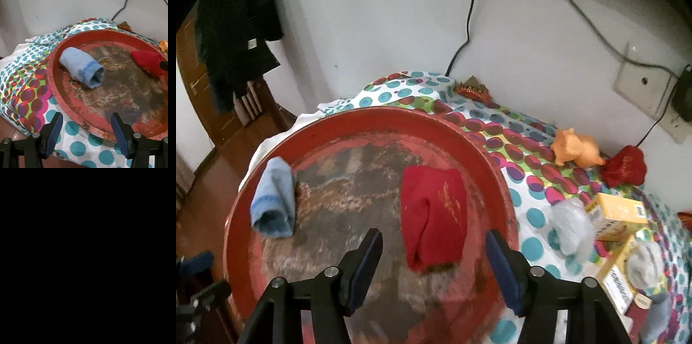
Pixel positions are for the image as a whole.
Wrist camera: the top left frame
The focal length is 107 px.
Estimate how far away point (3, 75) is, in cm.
35.2
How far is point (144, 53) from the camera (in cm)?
24.2
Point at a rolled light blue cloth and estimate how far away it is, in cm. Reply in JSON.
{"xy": [81, 68], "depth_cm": 17.5}
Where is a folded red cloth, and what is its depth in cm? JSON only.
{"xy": [147, 62], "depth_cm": 23.2}
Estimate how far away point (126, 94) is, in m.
0.206
